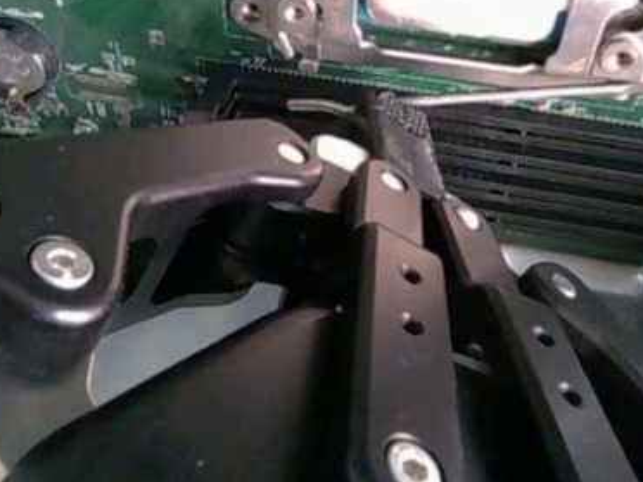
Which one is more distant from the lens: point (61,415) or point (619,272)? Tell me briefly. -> Point (619,272) is deeper.
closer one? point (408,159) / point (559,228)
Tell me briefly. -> The nearer one is point (408,159).
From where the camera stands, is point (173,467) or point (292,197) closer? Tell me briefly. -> Should be point (173,467).
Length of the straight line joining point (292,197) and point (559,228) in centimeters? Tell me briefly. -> 9.6 cm
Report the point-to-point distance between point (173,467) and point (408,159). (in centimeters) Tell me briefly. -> My estimate is 8.4 cm.
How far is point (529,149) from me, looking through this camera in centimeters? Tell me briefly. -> 16.4 cm, roughly.
